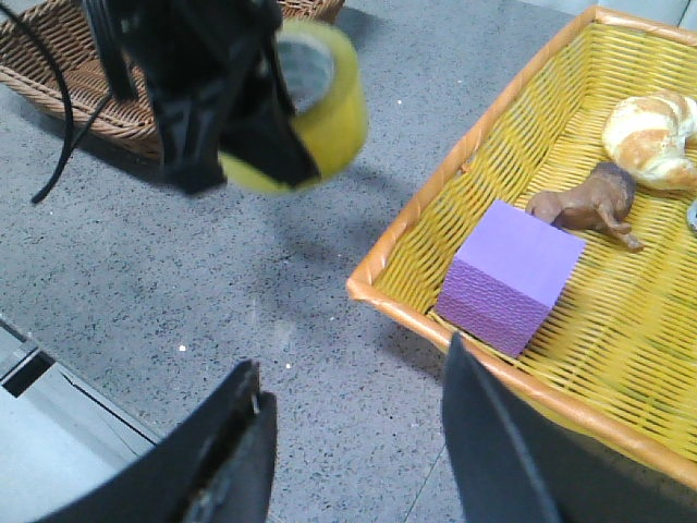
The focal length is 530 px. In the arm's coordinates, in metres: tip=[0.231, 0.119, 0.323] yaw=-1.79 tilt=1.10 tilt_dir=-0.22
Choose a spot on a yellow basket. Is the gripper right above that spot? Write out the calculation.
Yellow basket: at (608, 367)
Spot straight below the gripper: below the picture
Error right in the picture ≈ 0.156 m
Error up in the picture ≈ 0.117 m
Picture right, in the arm's axes = (cos(yaw), sin(yaw)) = (cos(-1.79), sin(-1.79)) = (-0.217, -0.976)
Picture up, in the arm's axes = (-sin(yaw), cos(yaw)) = (0.976, -0.217)
Move = error right · picture right + error up · picture up = 0.156 · (-0.217, -0.976) + 0.117 · (0.976, -0.217) = (0.080, -0.178) m
New position = tip + move = (0.231, 0.119) + (0.080, -0.178) = (0.311, -0.059) m
Distance to move = √(0.080² + (-0.178)²) = 0.195 m
Lined up (within 0.02 m)? 0.195 ≥ 0.02, so no
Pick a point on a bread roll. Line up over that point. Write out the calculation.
Bread roll: at (647, 131)
Spot straight below the gripper: below the picture
Error right in the picture ≈ 0.227 m
Error up in the picture ≈ 0.289 m
Picture right, in the arm's axes = (cos(yaw), sin(yaw)) = (cos(-1.79), sin(-1.79)) = (-0.217, -0.976)
Picture up, in the arm's axes = (-sin(yaw), cos(yaw)) = (0.976, -0.217)
Move = error right · picture right + error up · picture up = 0.227 · (-0.217, -0.976) + 0.289 · (0.976, -0.217) = (0.233, -0.284) m
New position = tip + move = (0.231, 0.119) + (0.233, -0.284) = (0.464, -0.165) m
Distance to move = √(0.233² + (-0.284)²) = 0.367 m
Lined up before moving (within 0.02 m)? 0.367 ≥ 0.02, so no
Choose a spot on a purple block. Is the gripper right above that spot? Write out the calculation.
Purple block: at (509, 272)
Spot straight below the gripper: below the picture
Error right in the picture ≈ 0.087 m
Error up in the picture ≈ 0.139 m
Picture right, in the arm's axes = (cos(yaw), sin(yaw)) = (cos(-1.79), sin(-1.79)) = (-0.217, -0.976)
Picture up, in the arm's axes = (-sin(yaw), cos(yaw)) = (0.976, -0.217)
Move = error right · picture right + error up · picture up = 0.087 · (-0.217, -0.976) + 0.139 · (0.976, -0.217) = (0.117, -0.115) m
New position = tip + move = (0.231, 0.119) + (0.117, -0.115) = (0.348, 0.004) m
Distance to move = √(0.117² + (-0.115)²) = 0.164 m
Lined up (within 0.02 m)? 0.164 ≥ 0.02, so no
